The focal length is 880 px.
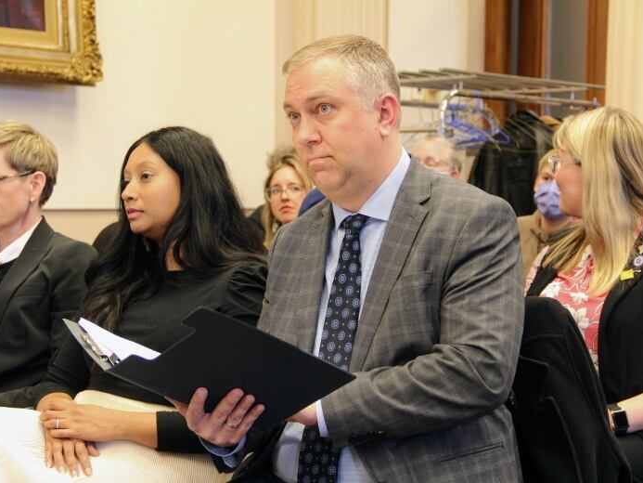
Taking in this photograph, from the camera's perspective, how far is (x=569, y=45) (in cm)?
594

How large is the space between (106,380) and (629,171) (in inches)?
65.4

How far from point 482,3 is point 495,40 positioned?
0.94ft

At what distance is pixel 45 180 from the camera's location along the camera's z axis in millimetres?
3298

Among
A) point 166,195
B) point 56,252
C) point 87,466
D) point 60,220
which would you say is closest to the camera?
point 87,466

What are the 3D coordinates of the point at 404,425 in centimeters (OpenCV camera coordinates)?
(16, 35, 169)

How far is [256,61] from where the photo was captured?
5332mm

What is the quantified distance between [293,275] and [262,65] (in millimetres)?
3523

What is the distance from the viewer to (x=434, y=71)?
16.6 feet

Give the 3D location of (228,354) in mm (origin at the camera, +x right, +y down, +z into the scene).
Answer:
(-164, 199, 1547)

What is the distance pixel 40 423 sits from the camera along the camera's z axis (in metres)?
2.21

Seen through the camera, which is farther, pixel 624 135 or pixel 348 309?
pixel 624 135

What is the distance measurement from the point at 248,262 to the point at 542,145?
2752 millimetres

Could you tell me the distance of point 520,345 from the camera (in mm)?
1750

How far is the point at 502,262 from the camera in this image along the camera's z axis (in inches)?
69.4

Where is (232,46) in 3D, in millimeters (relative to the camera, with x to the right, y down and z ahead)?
(-532, -1162, 5233)

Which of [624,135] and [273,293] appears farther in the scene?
[624,135]

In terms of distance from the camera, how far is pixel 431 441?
5.69 feet

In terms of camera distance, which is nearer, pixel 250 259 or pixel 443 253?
pixel 443 253

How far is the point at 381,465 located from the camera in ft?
5.68

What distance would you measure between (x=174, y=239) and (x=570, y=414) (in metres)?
1.24

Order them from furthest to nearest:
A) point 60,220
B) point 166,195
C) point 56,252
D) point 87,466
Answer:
point 60,220 > point 56,252 > point 166,195 > point 87,466

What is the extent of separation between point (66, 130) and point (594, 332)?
3.09 metres
